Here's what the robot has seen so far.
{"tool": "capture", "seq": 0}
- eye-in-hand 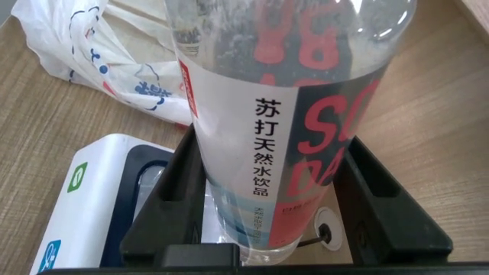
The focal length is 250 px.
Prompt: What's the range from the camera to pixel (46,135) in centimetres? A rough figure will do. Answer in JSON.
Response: {"estimate_cm": 19}

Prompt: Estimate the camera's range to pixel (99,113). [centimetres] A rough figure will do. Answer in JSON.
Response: {"estimate_cm": 22}

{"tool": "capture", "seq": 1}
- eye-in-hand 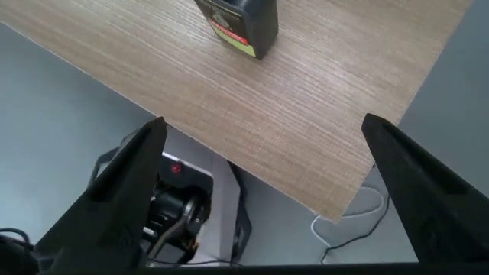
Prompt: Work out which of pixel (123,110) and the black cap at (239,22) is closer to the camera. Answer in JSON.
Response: {"estimate": "black cap at (239,22)"}

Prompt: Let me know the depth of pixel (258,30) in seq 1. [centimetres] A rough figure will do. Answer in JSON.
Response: {"estimate_cm": 20}

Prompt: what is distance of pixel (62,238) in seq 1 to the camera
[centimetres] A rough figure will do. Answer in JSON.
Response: {"estimate_cm": 6}

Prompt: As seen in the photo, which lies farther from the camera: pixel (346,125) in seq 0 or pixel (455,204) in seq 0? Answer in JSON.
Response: {"estimate": "pixel (455,204) in seq 0"}

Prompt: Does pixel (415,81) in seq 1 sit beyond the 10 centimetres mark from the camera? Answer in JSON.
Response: {"estimate": true}

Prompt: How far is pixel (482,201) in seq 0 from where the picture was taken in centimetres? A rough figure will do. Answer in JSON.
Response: {"estimate_cm": 27}

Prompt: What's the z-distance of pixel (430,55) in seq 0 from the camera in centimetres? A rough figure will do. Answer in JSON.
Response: {"estimate_cm": 36}

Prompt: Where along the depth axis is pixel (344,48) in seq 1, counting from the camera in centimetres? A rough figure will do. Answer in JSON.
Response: {"estimate_cm": 26}

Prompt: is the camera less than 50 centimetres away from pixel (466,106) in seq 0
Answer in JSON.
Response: {"estimate": true}

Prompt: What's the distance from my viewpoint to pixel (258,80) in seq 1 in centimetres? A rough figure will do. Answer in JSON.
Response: {"estimate_cm": 27}

